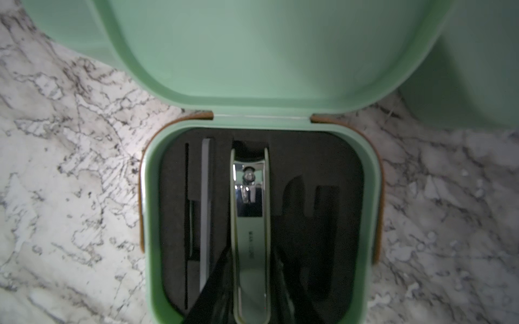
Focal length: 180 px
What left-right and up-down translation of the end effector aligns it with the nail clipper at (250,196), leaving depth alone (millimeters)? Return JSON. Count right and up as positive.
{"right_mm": -2, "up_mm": 35}
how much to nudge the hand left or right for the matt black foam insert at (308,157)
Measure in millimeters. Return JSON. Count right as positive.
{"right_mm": 26}
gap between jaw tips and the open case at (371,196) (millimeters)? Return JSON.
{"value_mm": 67}
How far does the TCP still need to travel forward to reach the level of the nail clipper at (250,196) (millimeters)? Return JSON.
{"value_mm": 6}
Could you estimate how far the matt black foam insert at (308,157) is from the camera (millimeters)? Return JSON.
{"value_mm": 89}
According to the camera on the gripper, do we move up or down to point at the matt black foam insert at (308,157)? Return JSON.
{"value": "up"}
